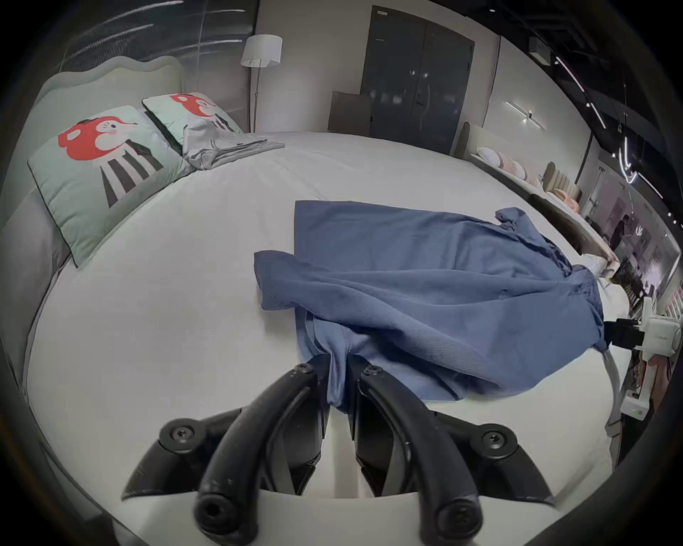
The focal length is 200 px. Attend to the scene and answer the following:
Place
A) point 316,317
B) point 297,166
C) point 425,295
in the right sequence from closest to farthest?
point 316,317
point 425,295
point 297,166

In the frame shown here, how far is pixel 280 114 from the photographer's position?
1887 millimetres

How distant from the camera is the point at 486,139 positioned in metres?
1.969

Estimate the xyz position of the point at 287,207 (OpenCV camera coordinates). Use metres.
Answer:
(-0.084, -0.100, 0.294)

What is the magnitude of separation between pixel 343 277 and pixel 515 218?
0.472 metres

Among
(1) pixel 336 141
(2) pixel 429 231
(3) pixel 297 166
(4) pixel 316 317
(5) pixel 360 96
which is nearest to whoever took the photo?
(4) pixel 316 317

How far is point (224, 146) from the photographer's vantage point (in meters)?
0.541

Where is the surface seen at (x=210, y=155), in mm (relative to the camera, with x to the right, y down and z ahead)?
(-368, -327, 425)

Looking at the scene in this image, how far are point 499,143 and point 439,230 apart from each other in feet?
10.819

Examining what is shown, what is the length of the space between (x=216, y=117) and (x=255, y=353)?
3.165 ft

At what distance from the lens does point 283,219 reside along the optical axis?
10.68 inches

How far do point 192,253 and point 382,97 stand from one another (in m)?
2.832

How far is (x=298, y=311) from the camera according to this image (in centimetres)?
16.6

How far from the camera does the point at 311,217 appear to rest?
27.6cm

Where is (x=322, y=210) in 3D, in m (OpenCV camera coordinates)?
(-0.029, -0.093, 0.291)

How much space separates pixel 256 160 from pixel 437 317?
0.578 meters

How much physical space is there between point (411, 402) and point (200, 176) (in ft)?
1.918

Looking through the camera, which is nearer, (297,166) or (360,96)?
(297,166)

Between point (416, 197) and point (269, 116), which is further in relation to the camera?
point (269, 116)

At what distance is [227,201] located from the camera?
300 mm

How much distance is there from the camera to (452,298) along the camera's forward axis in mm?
192

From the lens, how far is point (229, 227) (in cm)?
24.9

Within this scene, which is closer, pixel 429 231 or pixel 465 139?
pixel 429 231
